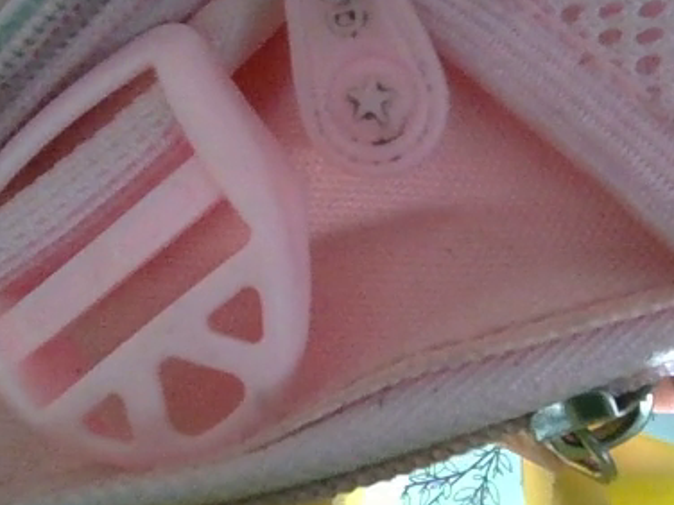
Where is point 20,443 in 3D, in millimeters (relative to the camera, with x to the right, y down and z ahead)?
(-32, 19, 79)

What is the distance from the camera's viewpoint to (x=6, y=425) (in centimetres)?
8.0

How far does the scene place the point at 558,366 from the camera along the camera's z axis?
0.067m

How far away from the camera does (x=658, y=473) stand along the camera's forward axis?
70mm

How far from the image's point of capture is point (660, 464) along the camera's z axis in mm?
71

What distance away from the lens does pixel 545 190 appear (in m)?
0.077

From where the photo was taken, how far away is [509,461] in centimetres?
22.7

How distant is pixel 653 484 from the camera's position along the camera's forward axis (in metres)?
0.071

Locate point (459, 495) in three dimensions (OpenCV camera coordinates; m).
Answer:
(0.039, 0.076, 0.224)

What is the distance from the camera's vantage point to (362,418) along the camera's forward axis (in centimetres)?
6.8

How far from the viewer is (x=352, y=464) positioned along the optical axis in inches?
2.65

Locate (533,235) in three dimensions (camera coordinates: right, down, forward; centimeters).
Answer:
(2.2, -0.2, 7.5)
